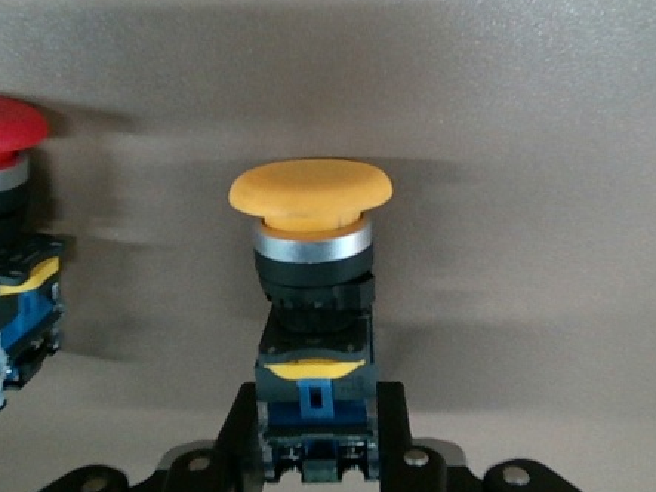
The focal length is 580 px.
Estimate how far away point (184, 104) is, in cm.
15.3
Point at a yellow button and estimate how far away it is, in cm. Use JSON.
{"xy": [298, 194], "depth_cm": 13.2}
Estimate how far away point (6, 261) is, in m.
0.149
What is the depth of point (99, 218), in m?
0.164
